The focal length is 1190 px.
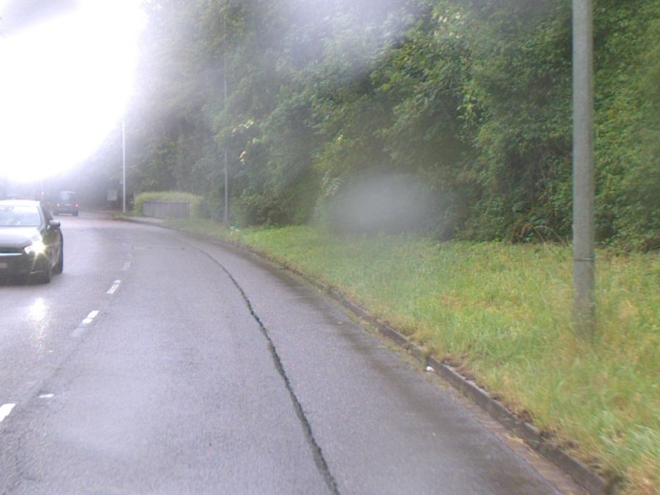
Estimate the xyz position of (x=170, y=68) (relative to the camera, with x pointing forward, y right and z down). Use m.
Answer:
(56.51, -7.63, -8.16)

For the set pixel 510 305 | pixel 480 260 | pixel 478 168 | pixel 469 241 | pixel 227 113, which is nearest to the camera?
pixel 510 305

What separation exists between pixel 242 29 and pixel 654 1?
23.8 meters

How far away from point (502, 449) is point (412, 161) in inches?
875

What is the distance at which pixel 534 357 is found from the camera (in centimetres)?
927

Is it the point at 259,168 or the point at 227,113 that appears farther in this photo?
the point at 259,168

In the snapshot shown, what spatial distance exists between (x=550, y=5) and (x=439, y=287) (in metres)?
7.95

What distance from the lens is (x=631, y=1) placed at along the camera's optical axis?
65.4 feet

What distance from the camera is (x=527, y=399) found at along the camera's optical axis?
8282 mm

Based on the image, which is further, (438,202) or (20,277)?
(438,202)

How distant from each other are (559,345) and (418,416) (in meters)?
1.93

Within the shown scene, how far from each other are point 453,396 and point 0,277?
13177 mm

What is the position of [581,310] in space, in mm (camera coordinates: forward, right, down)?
(9508, 1952, 464)

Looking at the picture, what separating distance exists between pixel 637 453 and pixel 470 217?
19.1 m

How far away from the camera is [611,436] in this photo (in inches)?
266

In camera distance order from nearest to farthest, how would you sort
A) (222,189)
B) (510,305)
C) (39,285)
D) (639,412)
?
(639,412) → (510,305) → (39,285) → (222,189)

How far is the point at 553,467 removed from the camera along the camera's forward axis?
23.4ft

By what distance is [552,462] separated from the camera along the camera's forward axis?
7250mm

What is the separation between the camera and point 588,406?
7456 mm

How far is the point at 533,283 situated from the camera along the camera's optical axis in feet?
47.3

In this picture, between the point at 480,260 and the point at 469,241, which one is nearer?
the point at 480,260

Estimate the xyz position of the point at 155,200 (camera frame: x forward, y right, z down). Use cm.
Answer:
(7303, -1076, -271)

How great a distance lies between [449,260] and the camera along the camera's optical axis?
1891cm
